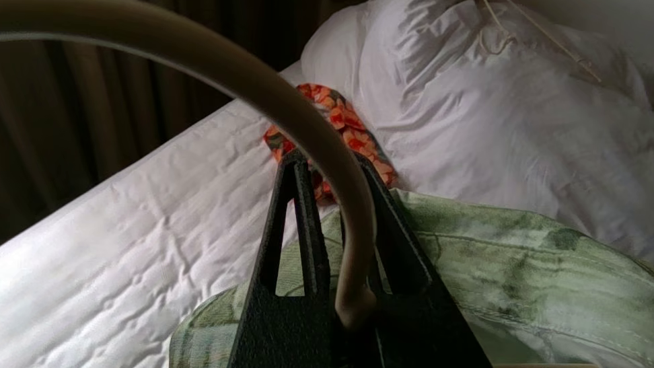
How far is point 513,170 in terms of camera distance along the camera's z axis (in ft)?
2.873

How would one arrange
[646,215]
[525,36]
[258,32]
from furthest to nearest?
[258,32]
[525,36]
[646,215]

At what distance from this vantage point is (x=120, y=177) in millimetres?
992

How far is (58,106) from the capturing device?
153.3 centimetres

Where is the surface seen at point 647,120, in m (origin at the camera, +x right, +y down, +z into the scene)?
(0.646, -0.128, 0.921)

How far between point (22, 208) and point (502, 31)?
1785mm

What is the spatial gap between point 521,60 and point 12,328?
1.088 meters

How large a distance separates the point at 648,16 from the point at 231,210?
3.809 ft

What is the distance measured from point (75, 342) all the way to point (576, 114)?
1.022 m

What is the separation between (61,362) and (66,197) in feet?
4.168

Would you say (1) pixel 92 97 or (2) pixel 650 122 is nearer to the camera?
(2) pixel 650 122

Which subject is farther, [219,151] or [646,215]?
[219,151]

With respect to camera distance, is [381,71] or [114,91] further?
[114,91]

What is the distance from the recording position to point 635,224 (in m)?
0.859

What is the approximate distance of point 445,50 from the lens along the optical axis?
3.120 ft

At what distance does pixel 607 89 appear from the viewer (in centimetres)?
95.0

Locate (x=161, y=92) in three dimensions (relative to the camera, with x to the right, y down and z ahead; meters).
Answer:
(-0.678, -0.375, 1.713)

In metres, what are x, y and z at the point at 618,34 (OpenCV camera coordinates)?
(0.775, -0.399, 1.206)

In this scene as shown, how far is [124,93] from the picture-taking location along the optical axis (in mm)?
1611

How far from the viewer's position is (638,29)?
1.180 metres

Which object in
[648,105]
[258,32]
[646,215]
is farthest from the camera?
[258,32]

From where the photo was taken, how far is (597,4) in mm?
1192

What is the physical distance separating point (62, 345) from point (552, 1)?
142.4cm
